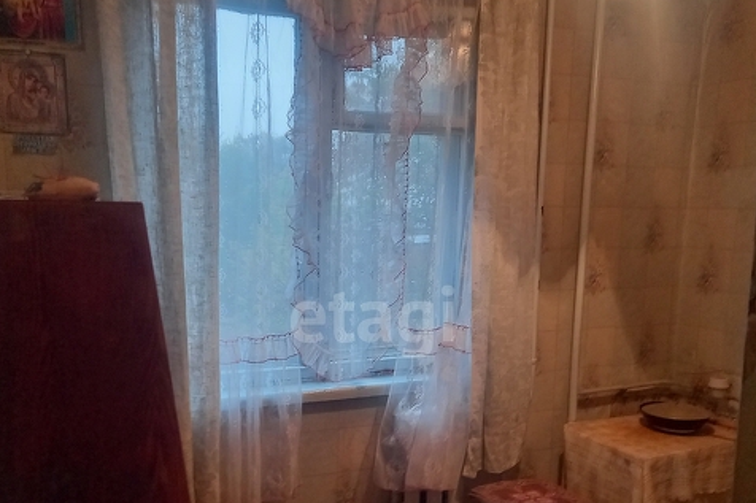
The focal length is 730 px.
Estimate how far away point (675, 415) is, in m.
3.100
